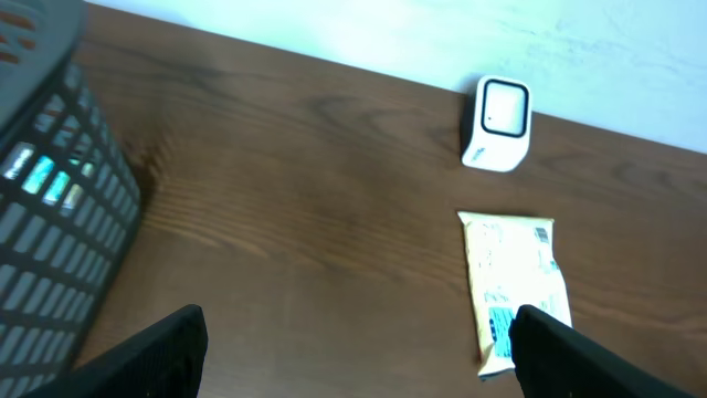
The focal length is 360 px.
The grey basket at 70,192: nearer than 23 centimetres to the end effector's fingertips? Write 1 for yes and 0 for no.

0

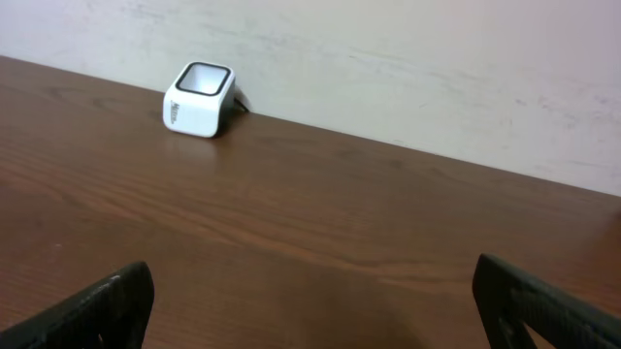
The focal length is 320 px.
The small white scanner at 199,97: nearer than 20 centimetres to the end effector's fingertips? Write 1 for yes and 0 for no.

0

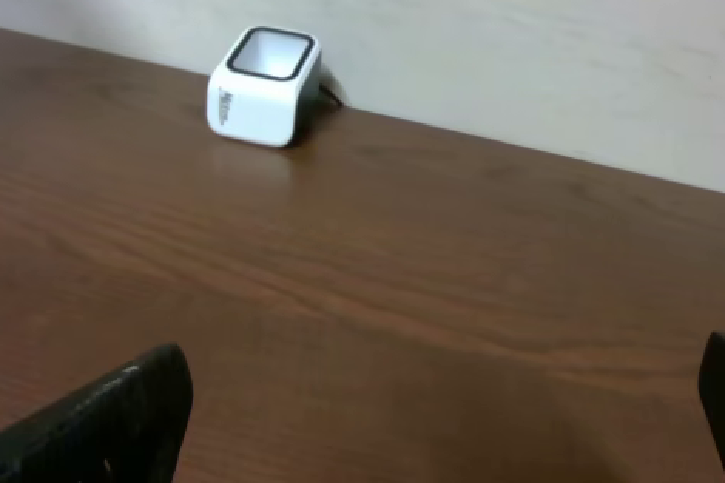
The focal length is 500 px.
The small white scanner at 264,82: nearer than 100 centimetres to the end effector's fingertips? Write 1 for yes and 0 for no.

1

